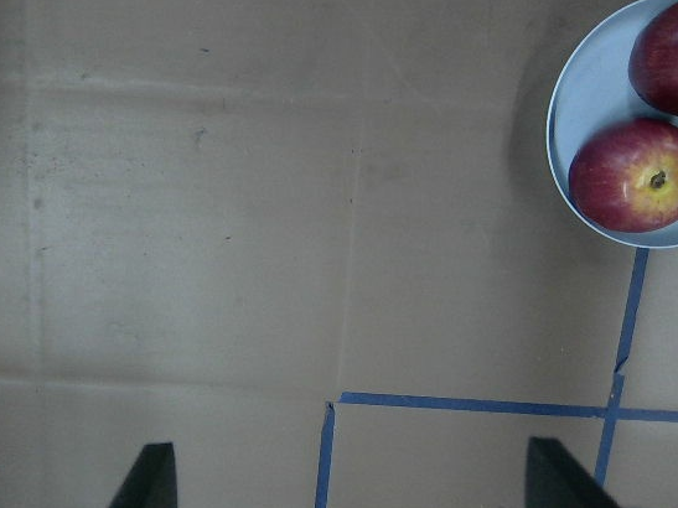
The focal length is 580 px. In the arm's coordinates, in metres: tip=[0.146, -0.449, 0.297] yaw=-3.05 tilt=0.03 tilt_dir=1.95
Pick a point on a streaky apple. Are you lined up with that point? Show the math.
Streaky apple: pixel (633, 175)
Spot straight below the gripper: (320, 272)
Offset right in the image ≈ 0.205 m
Offset up in the image ≈ 0.072 m
Image right, in the arm's axes = (cos(yaw), sin(yaw)) = (cos(-3.05), sin(-3.05)) = (-0.996, -0.091)
Image up, in the arm's axes = (-sin(yaw), cos(yaw)) = (0.091, -0.996)
Move = offset right × image right + offset up × image up = 0.205 × (-0.996, -0.091) + 0.072 × (0.091, -0.996) = (-0.198, -0.090) m
Target = tip + move = (0.146, -0.449) + (-0.198, -0.090) = (-0.052, -0.539) m
Length of the move = √((-0.198)² + (-0.090)²) = 0.217 m
Lined up (within 0.02 m)? 0.217 ≥ 0.02, so no
